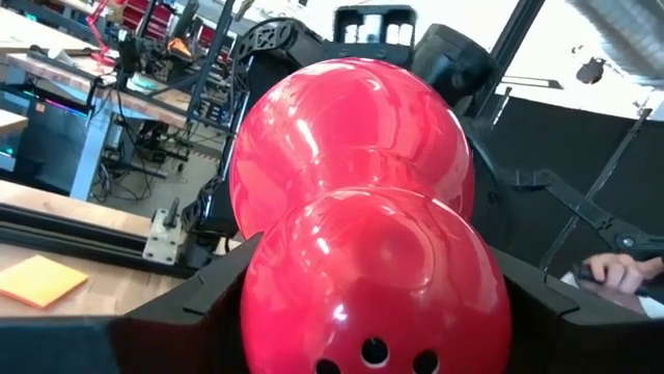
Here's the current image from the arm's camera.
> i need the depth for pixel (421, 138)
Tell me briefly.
The z-distance from the camera to pixel (421, 138) is 0.105 m.
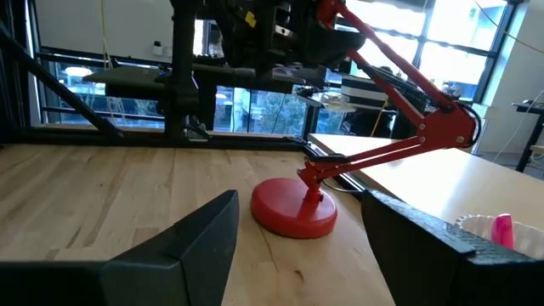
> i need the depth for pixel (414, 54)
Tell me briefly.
The z-distance from the camera to pixel (414, 54) is 3.962 m.
